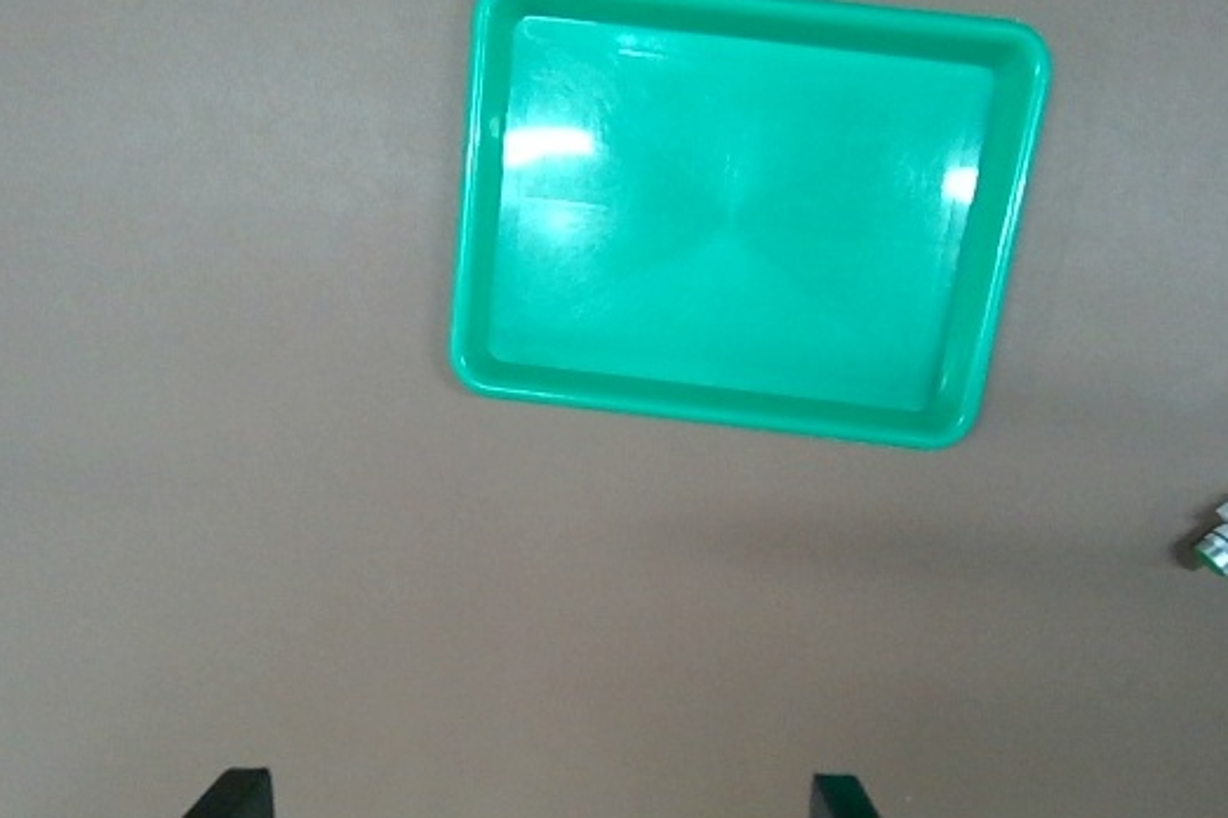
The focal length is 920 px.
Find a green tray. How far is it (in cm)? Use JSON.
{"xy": [742, 203], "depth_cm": 57.3}
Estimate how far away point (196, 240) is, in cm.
59.8
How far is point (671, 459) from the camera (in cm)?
61.9
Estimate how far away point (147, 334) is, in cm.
61.5
